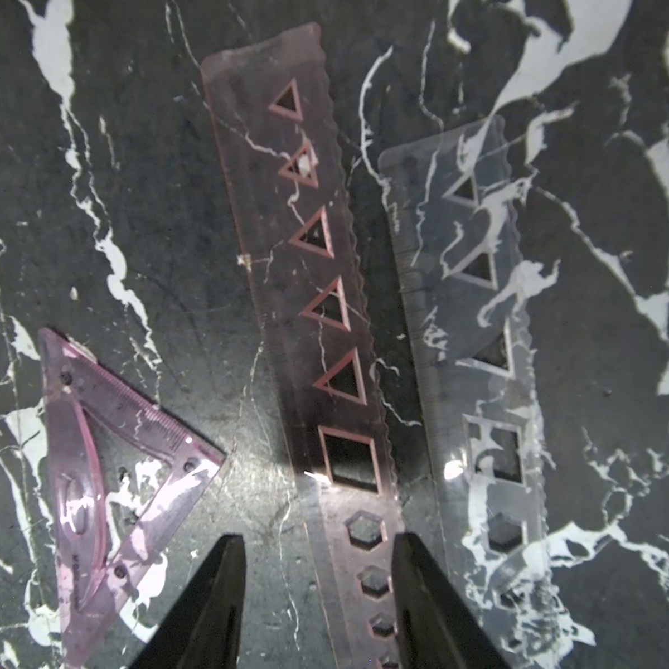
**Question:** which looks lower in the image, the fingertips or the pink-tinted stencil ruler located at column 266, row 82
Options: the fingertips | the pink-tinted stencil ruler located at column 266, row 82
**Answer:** the fingertips

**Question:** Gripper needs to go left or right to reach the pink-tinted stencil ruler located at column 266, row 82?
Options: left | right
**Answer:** left

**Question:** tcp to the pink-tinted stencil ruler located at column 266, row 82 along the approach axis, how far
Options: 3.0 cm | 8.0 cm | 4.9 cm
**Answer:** 4.9 cm

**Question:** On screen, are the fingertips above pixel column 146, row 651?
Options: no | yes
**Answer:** yes

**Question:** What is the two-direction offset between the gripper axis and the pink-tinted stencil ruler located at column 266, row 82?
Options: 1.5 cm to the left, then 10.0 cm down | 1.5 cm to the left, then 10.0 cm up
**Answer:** 1.5 cm to the left, then 10.0 cm up

